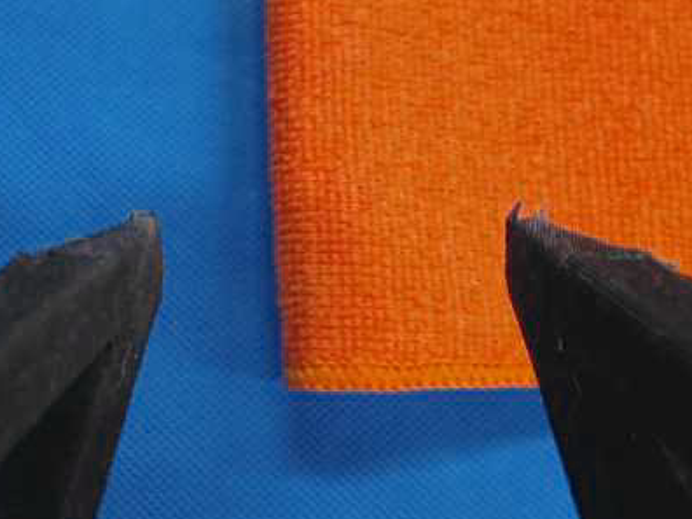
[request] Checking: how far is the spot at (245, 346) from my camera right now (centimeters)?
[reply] 21.4 centimeters
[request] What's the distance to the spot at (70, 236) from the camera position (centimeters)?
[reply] 21.3 centimeters
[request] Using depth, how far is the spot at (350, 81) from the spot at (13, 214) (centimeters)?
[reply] 7.0 centimeters
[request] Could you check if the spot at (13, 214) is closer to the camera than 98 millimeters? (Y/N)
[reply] N
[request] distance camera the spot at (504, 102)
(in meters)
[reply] 0.219 meters
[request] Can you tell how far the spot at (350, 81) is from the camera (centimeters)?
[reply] 21.3 centimeters
